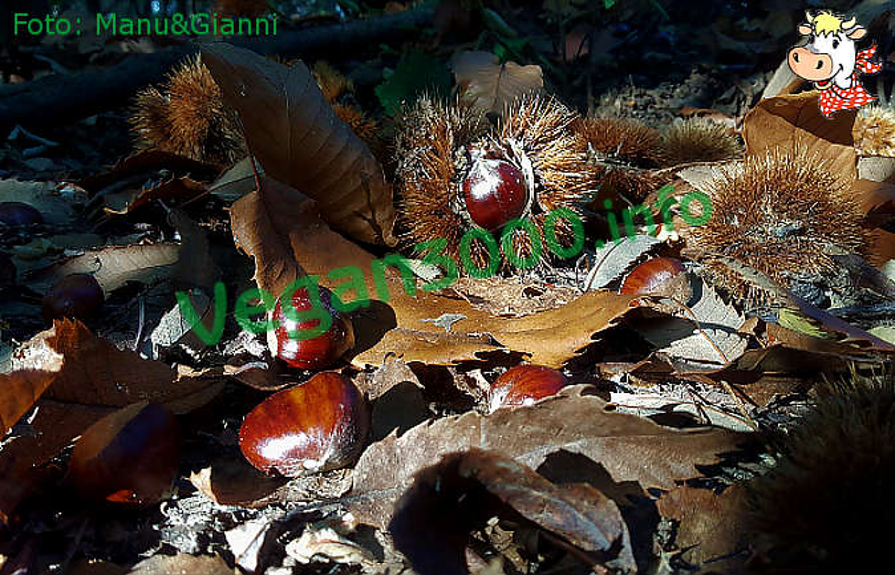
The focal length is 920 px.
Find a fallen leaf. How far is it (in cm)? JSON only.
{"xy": [399, 310], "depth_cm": 26.9}
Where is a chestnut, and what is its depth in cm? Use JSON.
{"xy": [307, 426], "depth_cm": 22.0}
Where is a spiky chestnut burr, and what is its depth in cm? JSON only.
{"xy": [497, 160], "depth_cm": 30.1}
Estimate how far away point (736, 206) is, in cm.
28.1
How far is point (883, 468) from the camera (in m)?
0.178
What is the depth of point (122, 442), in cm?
21.0
